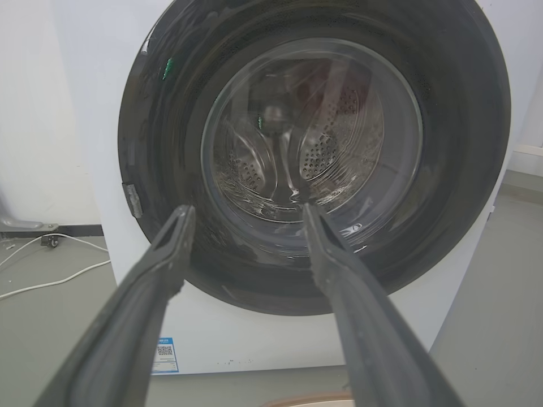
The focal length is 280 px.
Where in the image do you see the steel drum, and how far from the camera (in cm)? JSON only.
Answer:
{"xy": [320, 155], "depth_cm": 43.0}

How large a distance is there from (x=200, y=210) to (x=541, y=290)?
1047mm

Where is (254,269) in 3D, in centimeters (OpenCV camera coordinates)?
(-2.7, 10.1, 42.3)

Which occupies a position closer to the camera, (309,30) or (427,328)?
(309,30)

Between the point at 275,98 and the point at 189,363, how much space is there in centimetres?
52.6

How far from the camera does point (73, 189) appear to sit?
0.964 meters

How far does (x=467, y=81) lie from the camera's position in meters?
0.321

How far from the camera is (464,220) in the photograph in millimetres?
403

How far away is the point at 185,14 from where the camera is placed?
257 mm

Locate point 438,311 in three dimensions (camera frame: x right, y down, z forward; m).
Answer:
(0.324, 0.211, 0.556)

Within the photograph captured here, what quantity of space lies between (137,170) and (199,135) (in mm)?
86

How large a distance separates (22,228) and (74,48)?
3.377 feet

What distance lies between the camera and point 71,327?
0.686 metres

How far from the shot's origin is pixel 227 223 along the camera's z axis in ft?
1.366

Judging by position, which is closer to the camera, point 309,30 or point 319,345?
point 309,30

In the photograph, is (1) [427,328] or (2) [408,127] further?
(1) [427,328]

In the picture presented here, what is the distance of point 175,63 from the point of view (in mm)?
280

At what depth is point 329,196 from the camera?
0.469 meters

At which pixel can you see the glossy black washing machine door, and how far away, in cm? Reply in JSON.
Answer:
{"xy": [159, 169], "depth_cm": 33.6}
